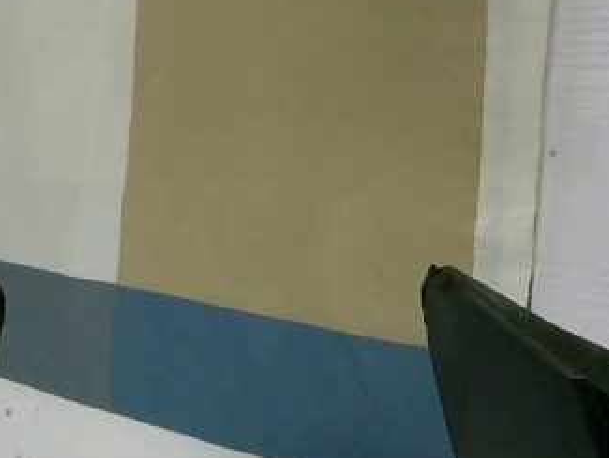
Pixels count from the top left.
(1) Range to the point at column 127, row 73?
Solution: approximately 36.8 cm
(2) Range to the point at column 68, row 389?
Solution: approximately 38.8 cm
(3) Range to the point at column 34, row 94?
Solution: approximately 40.0 cm
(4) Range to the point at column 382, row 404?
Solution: approximately 30.5 cm
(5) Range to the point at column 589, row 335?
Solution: approximately 27.2 cm
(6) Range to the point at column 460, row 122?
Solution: approximately 29.0 cm
